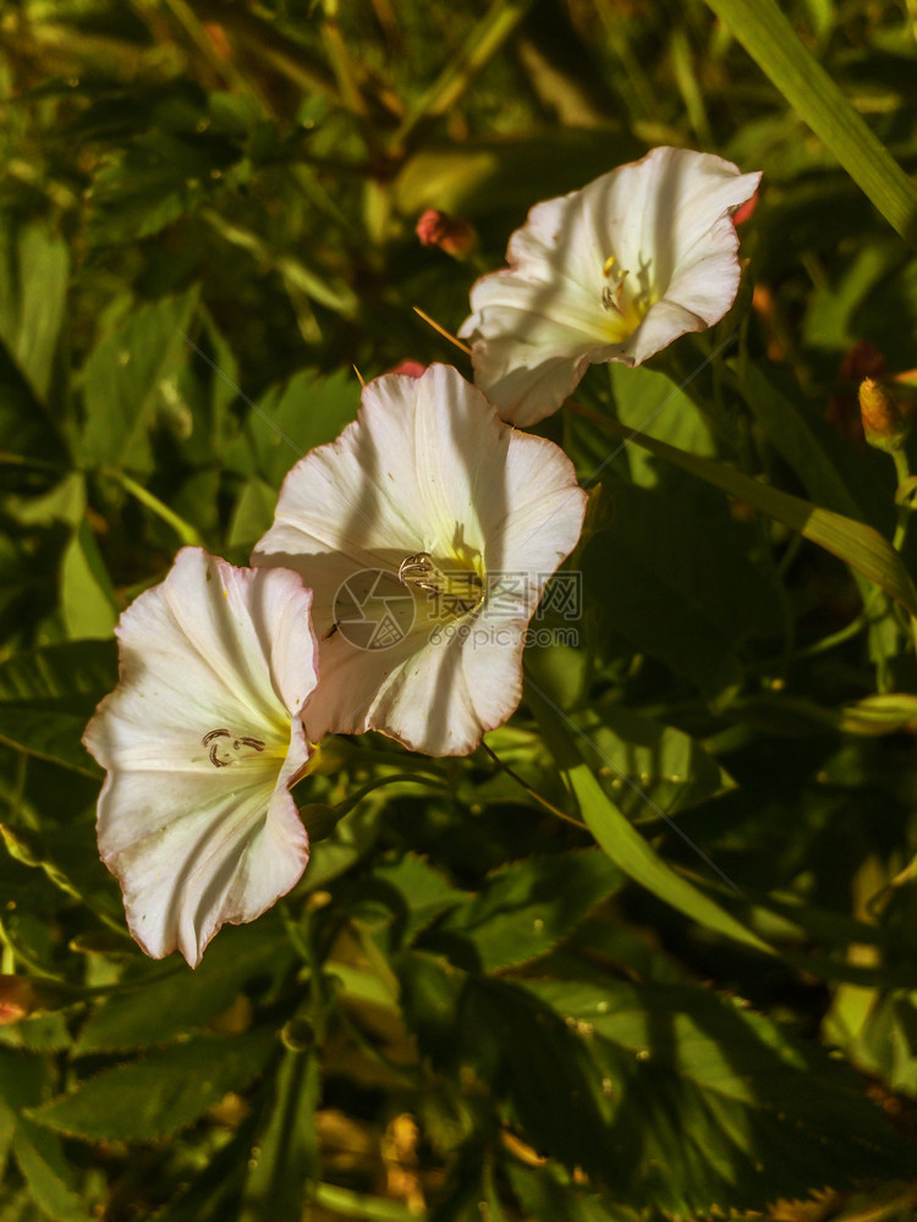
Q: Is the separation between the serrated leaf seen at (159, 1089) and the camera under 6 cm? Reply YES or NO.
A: NO
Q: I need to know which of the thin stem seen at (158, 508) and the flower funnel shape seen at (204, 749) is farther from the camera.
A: the thin stem
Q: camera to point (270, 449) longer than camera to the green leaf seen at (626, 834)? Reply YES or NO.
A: YES
